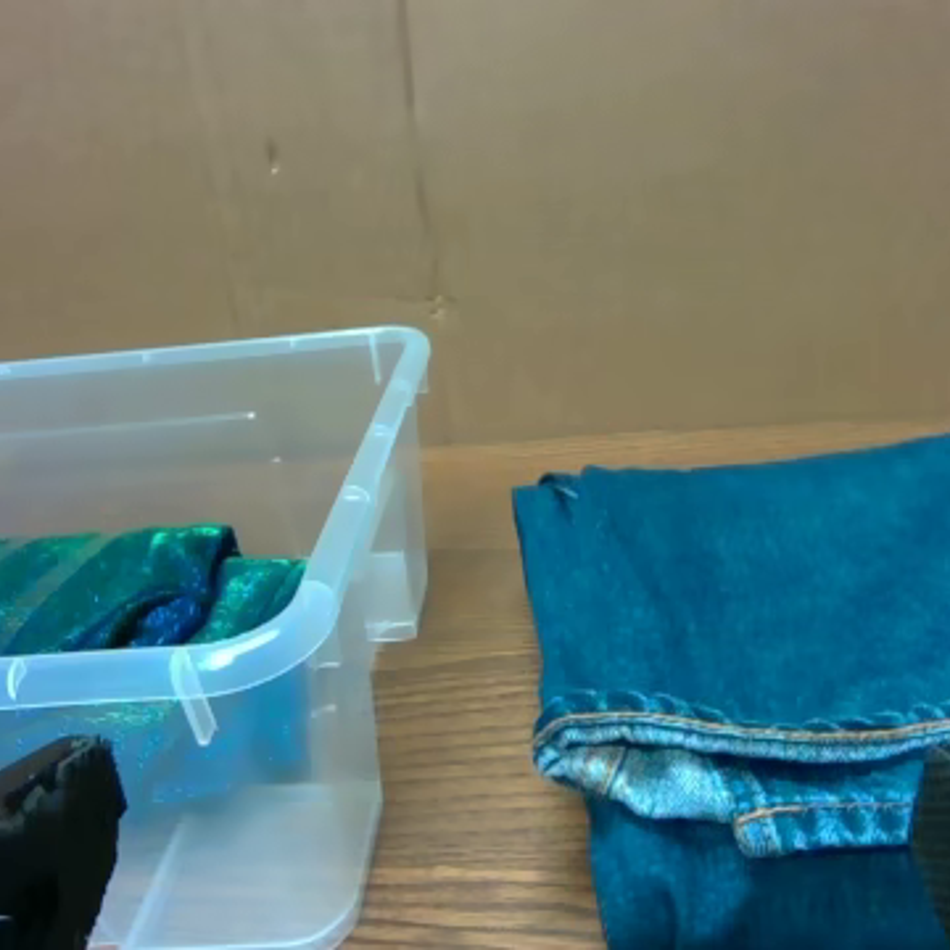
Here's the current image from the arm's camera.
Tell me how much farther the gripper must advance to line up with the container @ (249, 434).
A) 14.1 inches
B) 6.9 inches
A)
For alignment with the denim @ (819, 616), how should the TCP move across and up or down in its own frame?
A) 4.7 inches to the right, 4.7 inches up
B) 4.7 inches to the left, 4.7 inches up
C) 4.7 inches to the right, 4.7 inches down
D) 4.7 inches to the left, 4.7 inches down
C)
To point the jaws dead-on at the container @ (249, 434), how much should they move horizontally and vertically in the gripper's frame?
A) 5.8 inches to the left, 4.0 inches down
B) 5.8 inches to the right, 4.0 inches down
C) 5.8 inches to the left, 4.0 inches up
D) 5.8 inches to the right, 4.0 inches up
A)
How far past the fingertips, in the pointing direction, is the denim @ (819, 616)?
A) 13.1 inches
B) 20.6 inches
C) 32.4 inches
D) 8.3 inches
D)
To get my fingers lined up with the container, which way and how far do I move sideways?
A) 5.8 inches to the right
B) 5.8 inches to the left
B)
